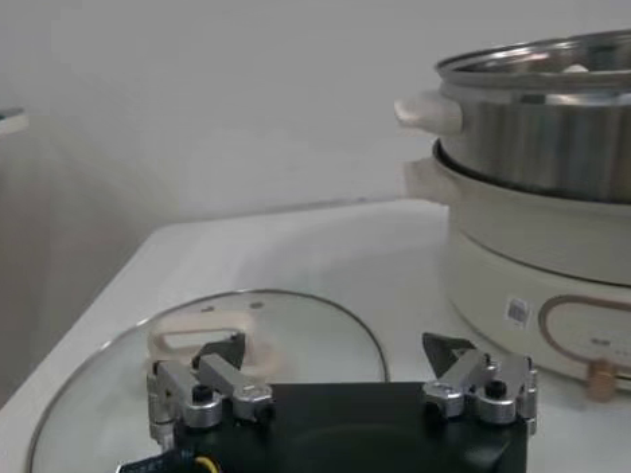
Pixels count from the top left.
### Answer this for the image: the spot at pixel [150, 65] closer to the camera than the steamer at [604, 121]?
No.

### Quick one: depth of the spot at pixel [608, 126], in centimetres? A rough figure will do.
The camera is 24 cm from the spot at pixel [608, 126].

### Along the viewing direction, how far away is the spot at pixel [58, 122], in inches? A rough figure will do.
27 in or so.

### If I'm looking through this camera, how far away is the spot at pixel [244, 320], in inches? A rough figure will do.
14 in, roughly.

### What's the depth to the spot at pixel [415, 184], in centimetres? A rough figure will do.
38 cm or so.

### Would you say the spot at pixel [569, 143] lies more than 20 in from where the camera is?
No.

